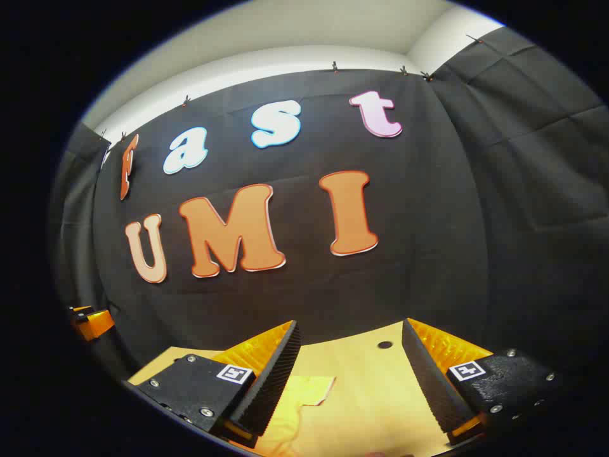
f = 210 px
> Find the table. Give the pixel, then the depth in centimeters.
column 376, row 381, 35cm
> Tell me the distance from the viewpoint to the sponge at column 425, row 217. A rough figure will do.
Sponge not found.
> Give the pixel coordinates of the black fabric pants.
Not in frame.
